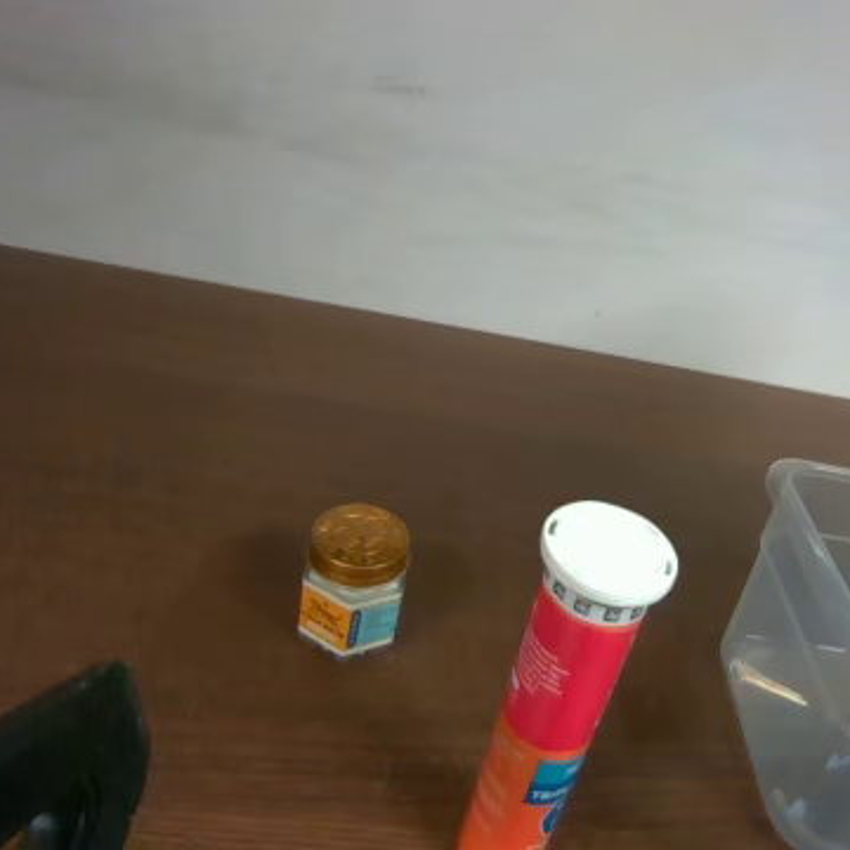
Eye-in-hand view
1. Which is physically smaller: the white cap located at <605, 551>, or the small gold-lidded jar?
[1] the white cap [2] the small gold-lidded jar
1
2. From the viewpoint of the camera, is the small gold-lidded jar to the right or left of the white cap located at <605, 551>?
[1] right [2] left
2
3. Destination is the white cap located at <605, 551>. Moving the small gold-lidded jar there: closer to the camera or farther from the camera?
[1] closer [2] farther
1
